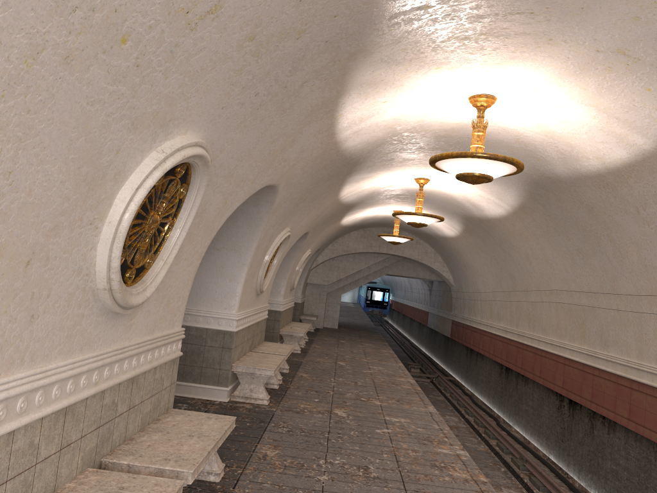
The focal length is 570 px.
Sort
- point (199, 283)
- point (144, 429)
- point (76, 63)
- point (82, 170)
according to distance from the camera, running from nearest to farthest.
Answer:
point (76, 63) → point (82, 170) → point (144, 429) → point (199, 283)

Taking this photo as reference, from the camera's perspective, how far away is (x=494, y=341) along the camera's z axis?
15.1 meters

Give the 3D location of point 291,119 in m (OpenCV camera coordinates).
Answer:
(-0.33, -1.12, 5.01)

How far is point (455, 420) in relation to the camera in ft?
45.3

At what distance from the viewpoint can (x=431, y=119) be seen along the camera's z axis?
707 centimetres

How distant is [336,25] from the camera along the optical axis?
378cm

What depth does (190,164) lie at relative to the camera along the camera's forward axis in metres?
3.79

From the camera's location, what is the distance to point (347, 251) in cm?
2057

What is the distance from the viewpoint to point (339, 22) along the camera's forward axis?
375 cm

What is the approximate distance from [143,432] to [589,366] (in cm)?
756

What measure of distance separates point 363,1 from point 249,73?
2.84 feet

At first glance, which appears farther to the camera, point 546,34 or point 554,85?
point 554,85

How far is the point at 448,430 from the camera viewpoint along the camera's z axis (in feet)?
25.5

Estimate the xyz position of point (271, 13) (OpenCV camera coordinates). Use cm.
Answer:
(-31, -129, 314)

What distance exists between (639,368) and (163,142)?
7.18m

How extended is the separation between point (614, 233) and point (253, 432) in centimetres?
540

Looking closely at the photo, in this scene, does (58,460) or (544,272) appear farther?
(544,272)

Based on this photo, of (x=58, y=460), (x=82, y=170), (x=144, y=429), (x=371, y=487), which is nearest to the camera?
(x=82, y=170)

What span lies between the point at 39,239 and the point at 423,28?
10.5ft

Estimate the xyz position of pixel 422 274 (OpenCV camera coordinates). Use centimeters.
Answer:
(378, 112, 2288)

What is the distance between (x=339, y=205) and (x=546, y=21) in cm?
809

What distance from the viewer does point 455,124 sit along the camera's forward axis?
726cm

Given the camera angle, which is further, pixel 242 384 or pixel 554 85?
pixel 242 384
